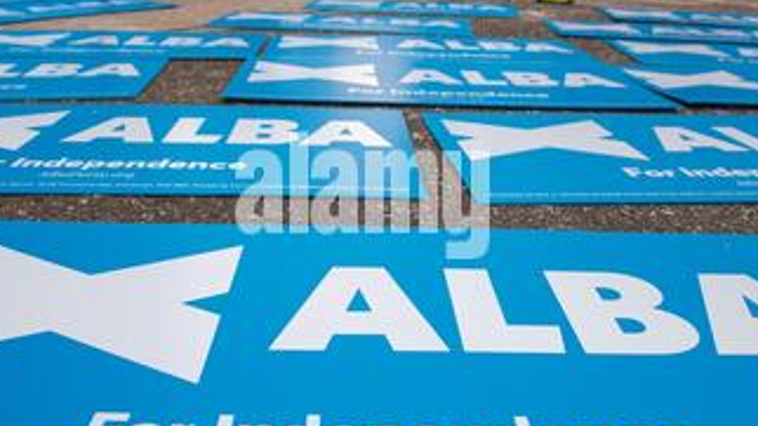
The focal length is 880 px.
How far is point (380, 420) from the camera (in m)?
0.929
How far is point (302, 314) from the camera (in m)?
1.024
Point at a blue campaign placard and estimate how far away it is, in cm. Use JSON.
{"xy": [441, 83], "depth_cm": 164.4}
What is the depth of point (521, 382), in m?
0.958
